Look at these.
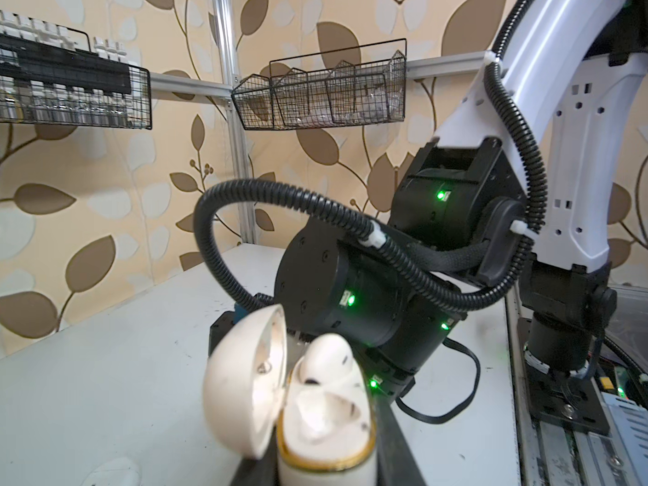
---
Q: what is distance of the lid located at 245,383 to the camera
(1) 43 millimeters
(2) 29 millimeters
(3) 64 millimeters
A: (3) 64 millimeters
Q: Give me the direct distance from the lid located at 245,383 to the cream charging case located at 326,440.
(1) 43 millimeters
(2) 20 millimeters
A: (2) 20 millimeters
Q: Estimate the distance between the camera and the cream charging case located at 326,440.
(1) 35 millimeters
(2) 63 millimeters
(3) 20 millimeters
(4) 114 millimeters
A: (2) 63 millimeters
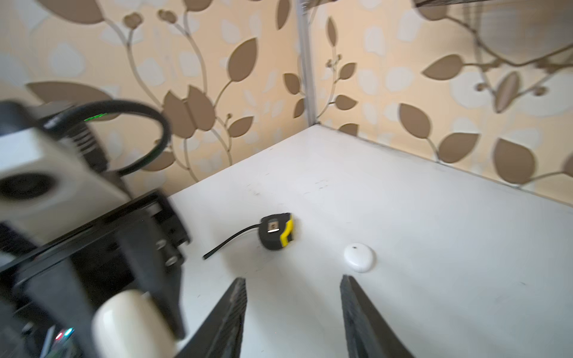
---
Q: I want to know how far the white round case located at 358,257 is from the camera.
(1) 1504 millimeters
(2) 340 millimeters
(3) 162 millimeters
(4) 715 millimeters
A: (2) 340 millimeters
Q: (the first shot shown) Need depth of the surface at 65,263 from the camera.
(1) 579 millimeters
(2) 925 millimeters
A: (1) 579 millimeters
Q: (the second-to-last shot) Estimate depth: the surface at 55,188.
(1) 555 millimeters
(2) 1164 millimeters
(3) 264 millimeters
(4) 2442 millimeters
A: (1) 555 millimeters
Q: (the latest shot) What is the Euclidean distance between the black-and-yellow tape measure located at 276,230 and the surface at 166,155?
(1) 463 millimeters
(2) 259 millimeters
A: (1) 463 millimeters
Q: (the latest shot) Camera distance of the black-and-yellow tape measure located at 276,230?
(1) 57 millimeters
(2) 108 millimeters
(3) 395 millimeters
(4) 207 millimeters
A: (3) 395 millimeters
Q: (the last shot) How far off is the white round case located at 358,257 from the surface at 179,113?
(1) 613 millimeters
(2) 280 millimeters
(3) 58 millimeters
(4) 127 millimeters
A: (1) 613 millimeters
